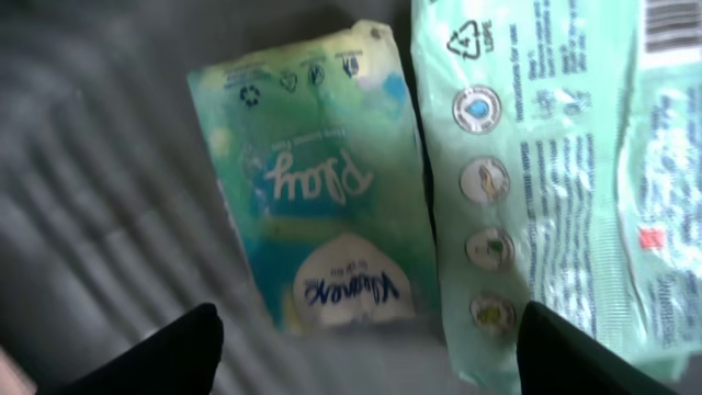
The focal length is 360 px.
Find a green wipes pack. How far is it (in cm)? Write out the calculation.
Position in the image: (303, 105)
Endpoints: (287, 46), (364, 322)
Span in pixels = √((364 - 287)² + (322 - 46)²) = 287 px
True span ≈ 7.4 cm
Depth = focal length · true span / span in pixels = 360 · 7.4 / 287 = 9.3 cm
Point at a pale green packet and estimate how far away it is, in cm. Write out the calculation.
Position in the image: (522, 60)
Endpoints: (434, 195), (614, 195)
Span in pixels = 614 - 434 = 180 px
True span ≈ 4.5 cm
Depth = focal length · true span / span in pixels = 360 · 4.5 / 180 = 9.0 cm
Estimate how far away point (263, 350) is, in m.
0.133
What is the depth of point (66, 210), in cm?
12.2
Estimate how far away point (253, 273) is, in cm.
10.0
